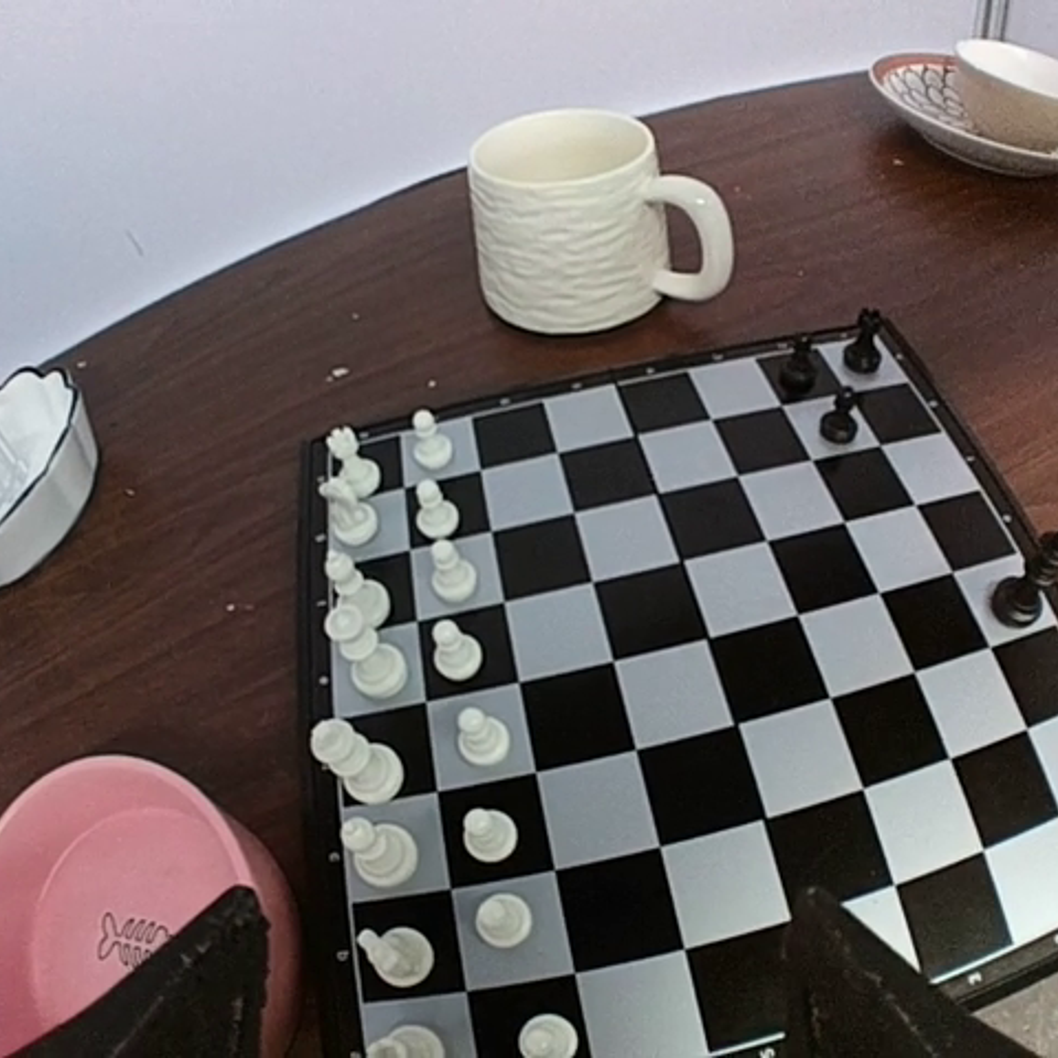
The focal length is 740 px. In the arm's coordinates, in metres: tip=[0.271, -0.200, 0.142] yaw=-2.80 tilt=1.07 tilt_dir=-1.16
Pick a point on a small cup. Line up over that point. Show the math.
Small cup: pixel (571, 192)
Spot straight below the gripper: (582, 981)
Gap right in the image ≈ 0.014 m
Gap up in the image ≈ 0.287 m
Image right, in the arm's axes = (cos(yaw), sin(yaw)) = (cos(-2.80), sin(-2.80)) = (-0.942, -0.335)
Image up, in the arm's axes = (-sin(yaw), cos(yaw)) = (0.335, -0.942)
Move = gap right * image right + gap up * image up = 0.014 * (-0.942, -0.335) + 0.287 * (0.335, -0.942) = (0.083, -0.275) m
New position = tip + move = (0.271, -0.200) + (0.083, -0.275) = (0.354, -0.475) m
Distance to move = sqrt(0.083^2 + (-0.275)^2) = 0.287 m
Lined up before moving (within 0.02 m)? 0.287 >= 0.02, so no
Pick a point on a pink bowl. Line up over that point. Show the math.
Pink bowl: pixel (111, 854)
Spot straight below the gripper: (582, 981)
Gap right in the image ≈ -0.170 m
Gap up in the image ≈ 0.033 m
Image right, in the arm's axes = (cos(yaw), sin(yaw)) = (cos(-2.80), sin(-2.80)) = (-0.942, -0.335)
Image up, in the arm's axes = (-sin(yaw), cos(yaw)) = (0.335, -0.942)
Move = gap right * image right + gap up * image up = -0.170 * (-0.942, -0.335) + 0.033 * (0.335, -0.942) = (0.171, 0.026) m
New position = tip + move = (0.271, -0.200) + (0.171, 0.026) = (0.442, -0.174) m
Distance to move = sqrt(0.171^2 + 0.026^2) = 0.173 m
Lined up before moving (within 0.02 m)? 0.173 >= 0.02, so no
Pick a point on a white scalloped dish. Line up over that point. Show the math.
White scalloped dish: pixel (38, 408)
Spot straight below the gripper: (582, 981)
Gap right in the image ≈ -0.299 m
Gap up in the image ≈ 0.267 m
Image right, in the arm's axes = (cos(yaw), sin(yaw)) = (cos(-2.80), sin(-2.80)) = (-0.942, -0.335)
Image up, in the arm's axes = (-sin(yaw), cos(yaw)) = (0.335, -0.942)
Move = gap right * image right + gap up * image up = -0.299 * (-0.942, -0.335) + 0.267 * (0.335, -0.942) = (0.371, -0.151) m
New position = tip + move = (0.271, -0.200) + (0.371, -0.151) = (0.642, -0.351) m
Distance to move = sqrt(0.371^2 + (-0.151)^2) = 0.401 m
Lined up before moving (within 0.02 m)? 0.401 >= 0.02, so no
